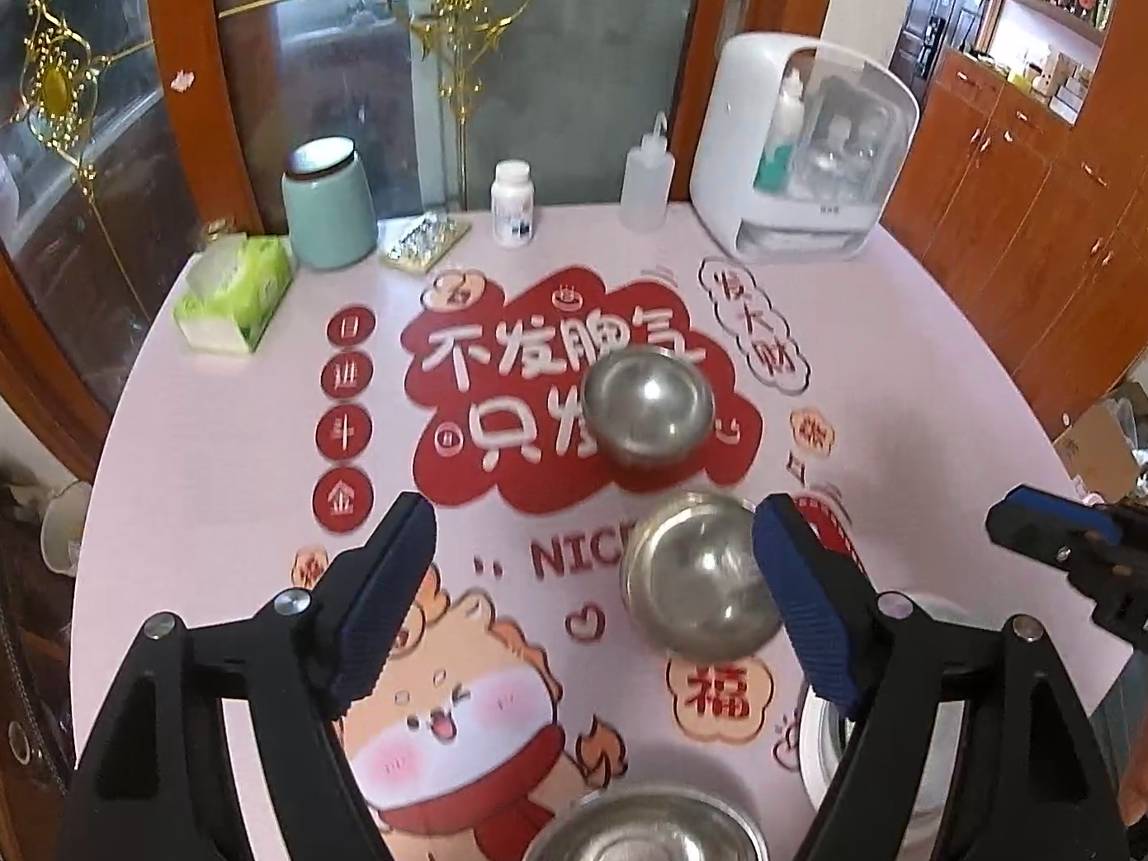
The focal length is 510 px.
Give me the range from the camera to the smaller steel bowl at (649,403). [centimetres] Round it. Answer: Approx. 43 cm
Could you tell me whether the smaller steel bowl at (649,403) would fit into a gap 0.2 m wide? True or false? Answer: True
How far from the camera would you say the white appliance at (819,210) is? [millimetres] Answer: Approx. 568 mm
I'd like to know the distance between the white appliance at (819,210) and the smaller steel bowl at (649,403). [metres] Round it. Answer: Approx. 0.36 m
